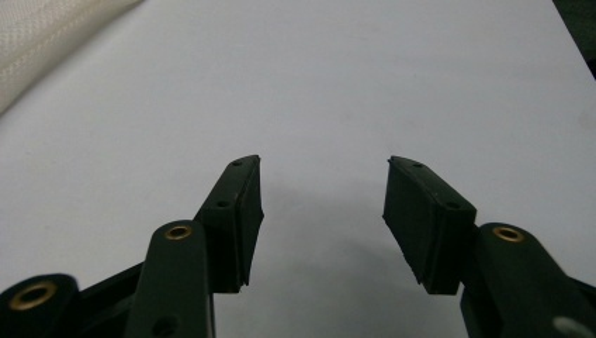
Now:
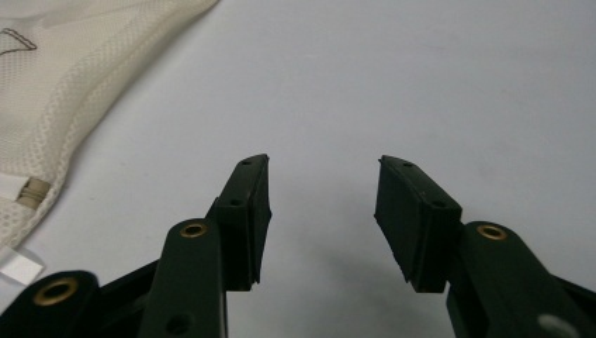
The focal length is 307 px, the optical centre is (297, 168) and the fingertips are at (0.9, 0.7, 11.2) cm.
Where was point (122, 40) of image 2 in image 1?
[35, 23]
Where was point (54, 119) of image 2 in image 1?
out of view
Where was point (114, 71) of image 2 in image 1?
[23, 56]
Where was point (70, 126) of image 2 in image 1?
out of view
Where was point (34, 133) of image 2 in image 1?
out of view
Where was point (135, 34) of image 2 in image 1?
[50, 18]
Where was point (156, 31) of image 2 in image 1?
[77, 17]
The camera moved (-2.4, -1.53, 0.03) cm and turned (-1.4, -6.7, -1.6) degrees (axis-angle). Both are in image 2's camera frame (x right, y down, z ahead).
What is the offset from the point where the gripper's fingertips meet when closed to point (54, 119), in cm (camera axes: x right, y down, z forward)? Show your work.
Same point in image 1: out of view, so can't triangulate
Estimated depth: about 20.0 cm
Right of the camera: about -16.1 cm
Down from the camera: about -3.3 cm
From the fingertips = (right, down, depth) - fingertips = (-16.1, -3.3, 20.0) - (0.9, 0.7, 11.2) = (-17.0, -4.0, 8.8) cm
Between the fingers? no
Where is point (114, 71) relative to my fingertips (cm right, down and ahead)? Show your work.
Same point in image 1: (23, 56)
Lens distortion: small
Without the rotation = (23, 56) rotated by (1.4, 6.7, 1.6) degrees = (83, 51)
Disparity in x = 83 - 114 = -31 px
Pixels from centre = 83 - 297 = -214 px
Depth = (focal length * move right - pixels from centre * move ahead) / disparity = (307 * (-2.4) - (-214) * 0.03) / (-31) = (-736.8 - (-6.42)) / (-31) = -730.38 / (-31) = 23.6 cm
Right of the camera: about -14.2 cm
Down from the camera: about -7.6 cm
From the fingertips = (right, down, depth) - fingertips = (-14.2, -7.6, 23.6) - (0.9, 0.7, 11.2) = (-15.1, -8.3, 12.4) cm
Between the fingers? no
